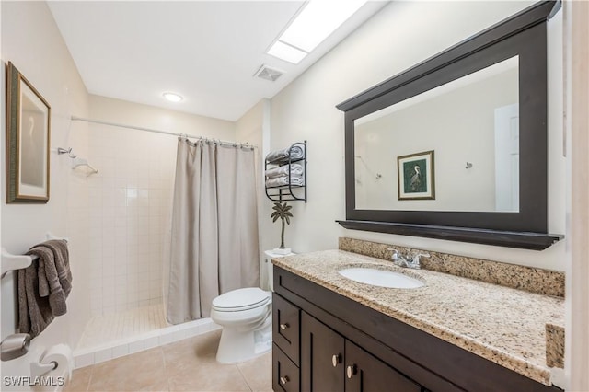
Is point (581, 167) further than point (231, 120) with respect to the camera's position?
No

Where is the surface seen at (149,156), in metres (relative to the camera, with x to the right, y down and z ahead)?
(-1.66, -0.45, 2.80)

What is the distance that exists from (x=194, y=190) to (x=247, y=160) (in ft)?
2.08

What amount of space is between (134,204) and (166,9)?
203 cm

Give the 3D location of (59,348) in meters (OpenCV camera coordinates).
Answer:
(-1.05, 0.68, 1.09)

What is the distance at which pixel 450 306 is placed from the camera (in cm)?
76

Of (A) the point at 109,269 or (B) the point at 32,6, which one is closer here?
(B) the point at 32,6

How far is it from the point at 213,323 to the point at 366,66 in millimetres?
2454

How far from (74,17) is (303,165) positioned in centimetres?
172

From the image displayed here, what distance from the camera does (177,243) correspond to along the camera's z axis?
7.46 feet

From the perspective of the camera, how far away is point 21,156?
1044mm

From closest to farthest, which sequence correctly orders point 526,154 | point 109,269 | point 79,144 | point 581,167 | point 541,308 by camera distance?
point 581,167 < point 541,308 < point 526,154 < point 79,144 < point 109,269

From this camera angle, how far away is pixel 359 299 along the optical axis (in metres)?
0.87

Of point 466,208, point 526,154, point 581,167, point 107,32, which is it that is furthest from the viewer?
point 107,32

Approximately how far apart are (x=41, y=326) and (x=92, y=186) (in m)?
1.95

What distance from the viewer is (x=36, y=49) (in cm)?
123

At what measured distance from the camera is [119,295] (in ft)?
8.54

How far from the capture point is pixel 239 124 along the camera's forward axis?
322 centimetres

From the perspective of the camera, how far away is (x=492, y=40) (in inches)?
38.3

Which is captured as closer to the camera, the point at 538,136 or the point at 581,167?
the point at 581,167

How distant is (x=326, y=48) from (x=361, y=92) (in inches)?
21.2

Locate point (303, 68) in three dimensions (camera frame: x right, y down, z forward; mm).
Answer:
(74, -1072, 2061)

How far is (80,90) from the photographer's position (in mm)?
2158
